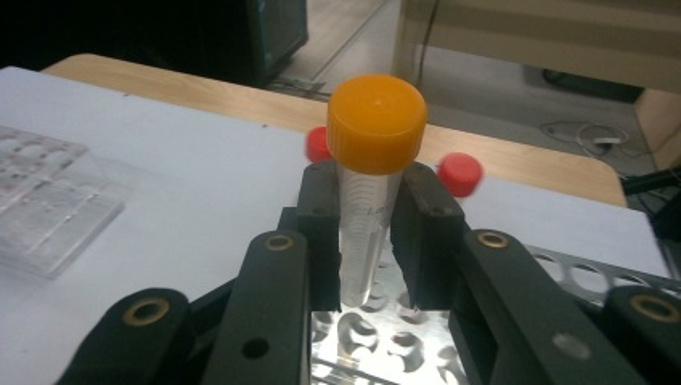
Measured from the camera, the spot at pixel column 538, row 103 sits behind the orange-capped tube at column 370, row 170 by 1746 millimeters.
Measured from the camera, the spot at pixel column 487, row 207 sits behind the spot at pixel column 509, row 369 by 278 millimeters.
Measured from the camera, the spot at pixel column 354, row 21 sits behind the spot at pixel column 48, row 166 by 2282 millimeters.
